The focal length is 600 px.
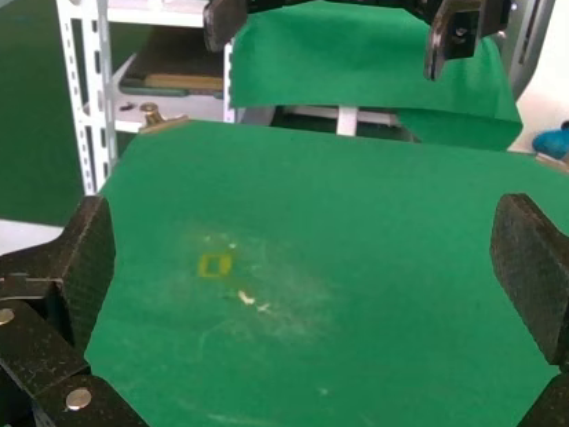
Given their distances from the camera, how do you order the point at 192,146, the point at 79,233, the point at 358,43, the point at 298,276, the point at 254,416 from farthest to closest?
the point at 358,43 > the point at 192,146 > the point at 298,276 > the point at 254,416 > the point at 79,233

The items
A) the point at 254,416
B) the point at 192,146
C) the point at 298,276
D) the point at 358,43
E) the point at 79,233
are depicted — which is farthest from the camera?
the point at 358,43

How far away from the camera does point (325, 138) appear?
796 millimetres

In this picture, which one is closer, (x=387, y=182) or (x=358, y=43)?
(x=387, y=182)

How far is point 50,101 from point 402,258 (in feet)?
6.652

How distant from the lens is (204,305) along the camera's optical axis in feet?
1.817

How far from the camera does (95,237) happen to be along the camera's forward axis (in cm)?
14.1

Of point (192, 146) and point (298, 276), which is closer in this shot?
point (298, 276)

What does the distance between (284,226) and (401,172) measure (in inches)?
7.32

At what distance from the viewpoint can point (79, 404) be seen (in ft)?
0.288

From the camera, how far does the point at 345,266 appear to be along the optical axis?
611 mm

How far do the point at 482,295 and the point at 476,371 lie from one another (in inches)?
3.75

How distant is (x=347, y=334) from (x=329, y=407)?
0.253ft

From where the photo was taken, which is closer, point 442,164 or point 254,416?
point 254,416

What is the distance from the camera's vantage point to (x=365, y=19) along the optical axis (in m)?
1.326

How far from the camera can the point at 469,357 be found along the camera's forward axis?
0.534 metres

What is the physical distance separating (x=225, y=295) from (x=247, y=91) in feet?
2.994

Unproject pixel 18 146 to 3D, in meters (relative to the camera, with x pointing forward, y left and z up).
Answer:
(2.050, 0.934, 0.234)

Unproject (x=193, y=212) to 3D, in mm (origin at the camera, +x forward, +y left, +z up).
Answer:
(654, 100, 1)

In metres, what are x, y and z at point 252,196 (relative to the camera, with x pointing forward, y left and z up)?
(0.687, 0.037, 0.020)

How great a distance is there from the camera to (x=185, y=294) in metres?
0.561

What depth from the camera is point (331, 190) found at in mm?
709

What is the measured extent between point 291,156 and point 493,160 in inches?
10.44
